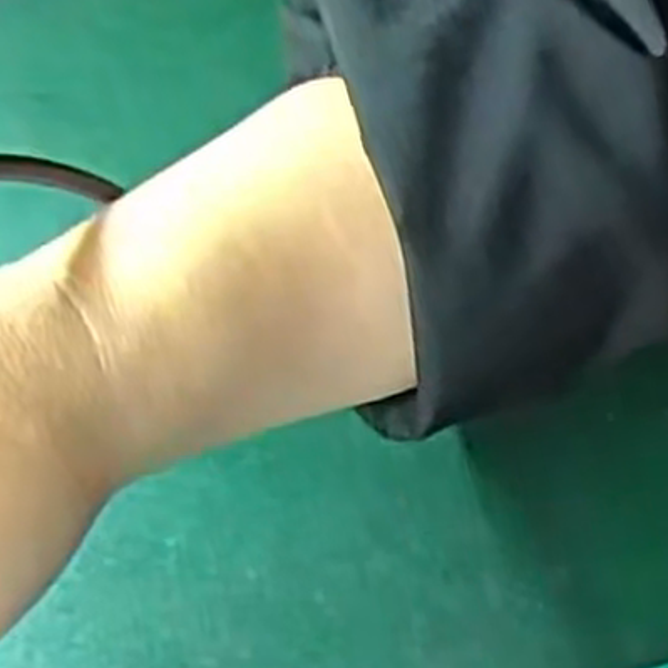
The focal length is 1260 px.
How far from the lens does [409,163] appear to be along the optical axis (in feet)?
0.862

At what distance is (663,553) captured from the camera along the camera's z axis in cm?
35.1

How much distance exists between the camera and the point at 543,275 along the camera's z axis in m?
0.274

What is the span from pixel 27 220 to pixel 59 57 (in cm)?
7.9

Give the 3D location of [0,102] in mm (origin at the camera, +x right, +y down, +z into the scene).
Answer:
(-123, -85, 495)

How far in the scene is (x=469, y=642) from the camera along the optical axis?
339mm

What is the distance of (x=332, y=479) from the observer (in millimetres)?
372

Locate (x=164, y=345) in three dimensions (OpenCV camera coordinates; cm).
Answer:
(-3.1, 0.3, 23.8)

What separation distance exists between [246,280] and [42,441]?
2.07 inches

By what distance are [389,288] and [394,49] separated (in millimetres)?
50

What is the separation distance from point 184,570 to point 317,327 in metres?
0.123

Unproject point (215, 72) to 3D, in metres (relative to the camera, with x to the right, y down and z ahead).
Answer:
(-0.045, -0.100, 0.506)

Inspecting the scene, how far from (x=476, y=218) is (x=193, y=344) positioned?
66 millimetres

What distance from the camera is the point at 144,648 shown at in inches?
13.58

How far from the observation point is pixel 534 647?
33.7cm

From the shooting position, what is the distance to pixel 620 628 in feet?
1.110

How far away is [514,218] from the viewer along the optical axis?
0.267 metres
